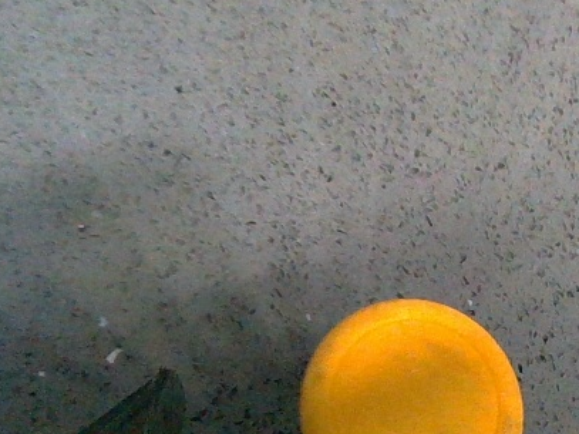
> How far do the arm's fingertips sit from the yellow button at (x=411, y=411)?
0.5 in.
